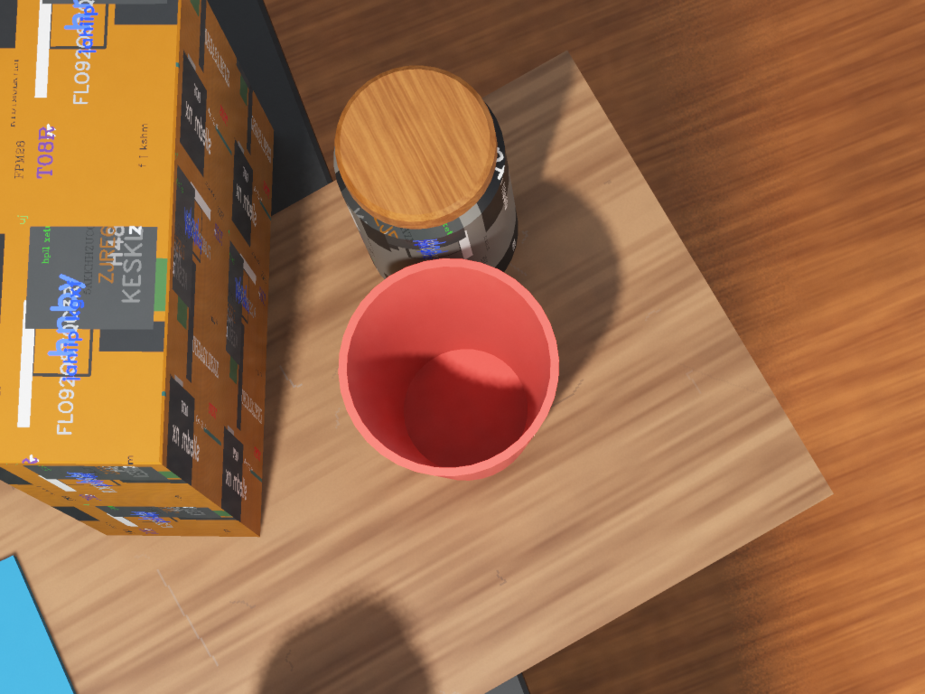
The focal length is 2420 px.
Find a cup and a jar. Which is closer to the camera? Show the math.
Cup: at (449, 369), depth ≈ 96.4 cm
Jar: at (425, 171), depth ≈ 84.0 cm
Compare the depths: 84.0 < 96.4
Answer: jar
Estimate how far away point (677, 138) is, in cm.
169.2
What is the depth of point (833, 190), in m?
1.678
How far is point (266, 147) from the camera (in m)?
0.969
